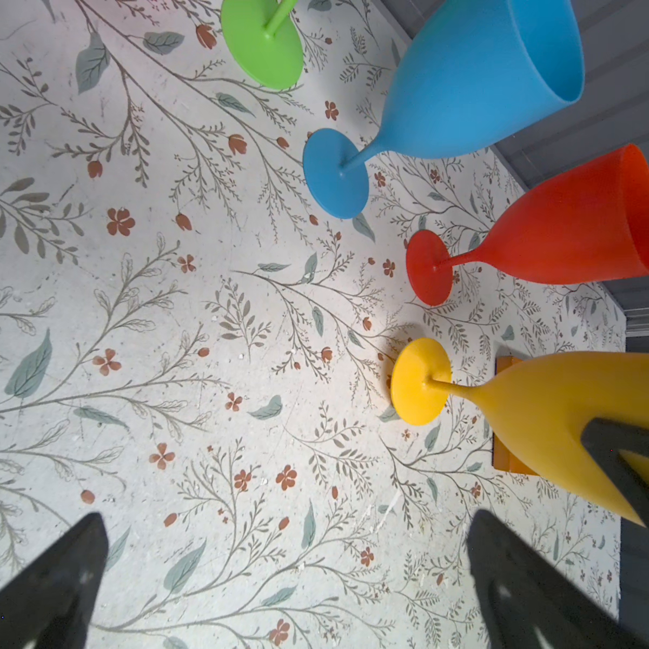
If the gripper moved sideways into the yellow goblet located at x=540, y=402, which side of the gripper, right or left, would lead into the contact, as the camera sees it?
Right

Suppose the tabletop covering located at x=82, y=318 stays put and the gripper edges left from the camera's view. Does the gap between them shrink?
Yes

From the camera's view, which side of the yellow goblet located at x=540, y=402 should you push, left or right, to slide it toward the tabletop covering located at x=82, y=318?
Right

